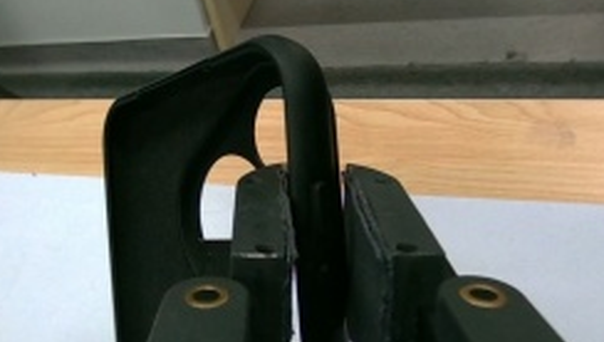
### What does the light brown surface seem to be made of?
Wood, or something wood-like

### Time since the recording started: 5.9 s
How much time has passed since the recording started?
5.9 s

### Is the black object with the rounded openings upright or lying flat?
It is upright, standing on its edge between the gripper fingers.

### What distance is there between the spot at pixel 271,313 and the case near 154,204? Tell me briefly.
distance from the spot at pixel 271,313 to the case near 154,204 is roughly 5.6 cm

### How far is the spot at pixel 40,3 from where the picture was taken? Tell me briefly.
Looking through the camera, the spot at pixel 40,3 is about 148.6 cm away.

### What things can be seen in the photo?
A black case-like object with rounded openings, two dark gripper fingers, a wood-look surface with a pale sheet or area on it, and a grey background.

